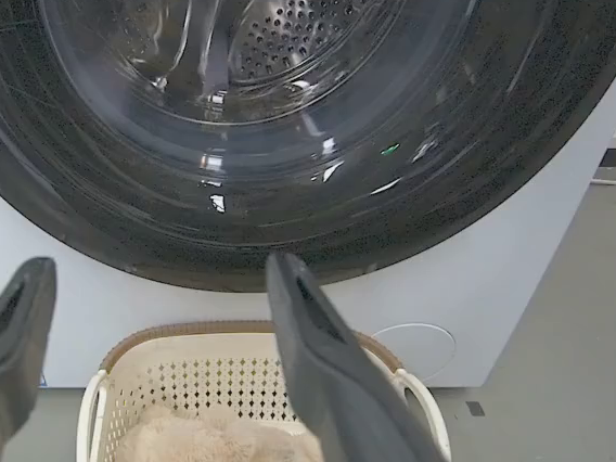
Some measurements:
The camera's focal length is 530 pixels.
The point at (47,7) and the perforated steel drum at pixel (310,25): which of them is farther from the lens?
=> the perforated steel drum at pixel (310,25)
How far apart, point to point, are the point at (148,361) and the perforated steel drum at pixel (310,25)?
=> 356mm
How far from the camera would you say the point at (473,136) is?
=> 425mm
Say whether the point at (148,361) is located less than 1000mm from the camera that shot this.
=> yes
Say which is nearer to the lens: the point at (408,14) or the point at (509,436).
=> the point at (408,14)
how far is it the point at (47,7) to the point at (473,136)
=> 324mm
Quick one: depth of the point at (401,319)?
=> 591mm
